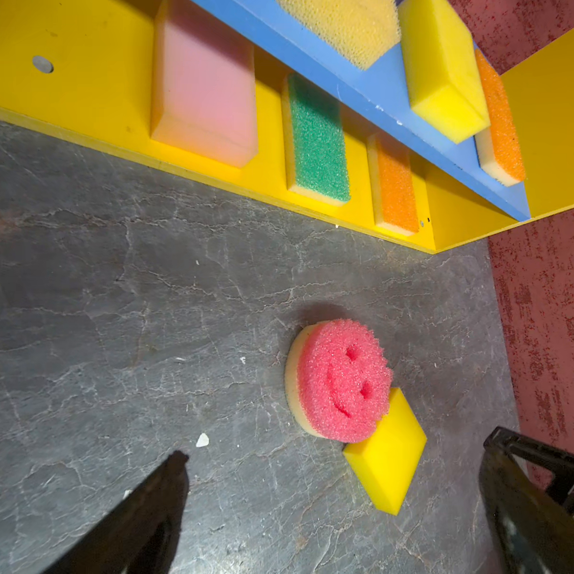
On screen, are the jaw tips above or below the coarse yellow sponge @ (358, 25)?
Below
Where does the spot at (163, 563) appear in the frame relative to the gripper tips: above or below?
Below
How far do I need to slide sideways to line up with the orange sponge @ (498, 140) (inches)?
Right: 6.3 inches
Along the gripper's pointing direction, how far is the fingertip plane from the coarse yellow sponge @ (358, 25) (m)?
Approx. 0.147 metres
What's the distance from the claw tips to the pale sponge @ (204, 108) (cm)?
Approx. 23.9 centimetres
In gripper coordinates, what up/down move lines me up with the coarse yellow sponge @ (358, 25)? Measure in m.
Up: 0.126 metres
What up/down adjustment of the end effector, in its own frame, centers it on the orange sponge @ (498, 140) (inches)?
Up: 2.6 inches
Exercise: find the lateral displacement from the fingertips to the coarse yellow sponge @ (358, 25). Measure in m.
Right: 0.015 metres
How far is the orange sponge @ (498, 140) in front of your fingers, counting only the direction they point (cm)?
Approx. 26.8 centimetres
